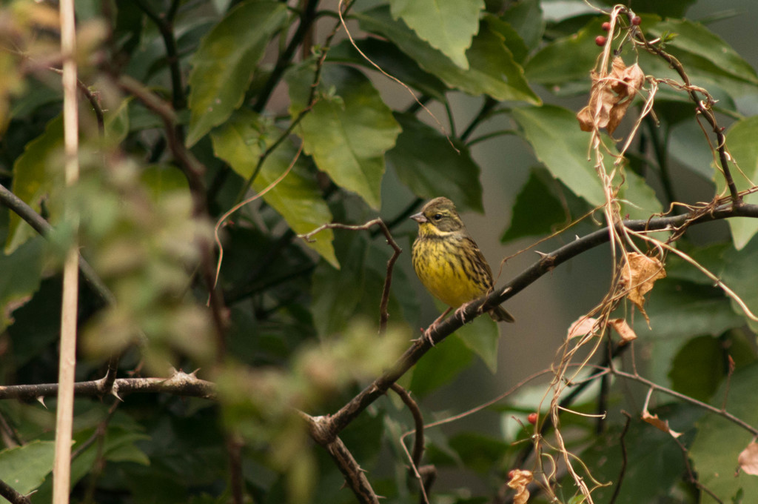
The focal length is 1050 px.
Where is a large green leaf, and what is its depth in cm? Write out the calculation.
Location: (480, 57)
Edge pixels: (355, 16), (539, 98)
Size in the image = √((539 - 355)² + (98 - 16)²) = 201 px
Actual size ≈ 15.4 cm
Distance from the camera = focal length × actual size / size in the image = 1050 × 15.4 / 201 = 80.4 cm
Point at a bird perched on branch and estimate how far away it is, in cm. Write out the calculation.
Location: (450, 261)
Edge pixels: (426, 203), (496, 320)
Size in the image = √((496 - 426)² + (320 - 203)²) = 136 px
Actual size ≈ 12.3 cm
Distance from the camera = focal length × actual size / size in the image = 1050 × 12.3 / 136 = 95.0 cm
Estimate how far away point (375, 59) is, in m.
0.860
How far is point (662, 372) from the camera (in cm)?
102.7
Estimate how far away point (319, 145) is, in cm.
78.4
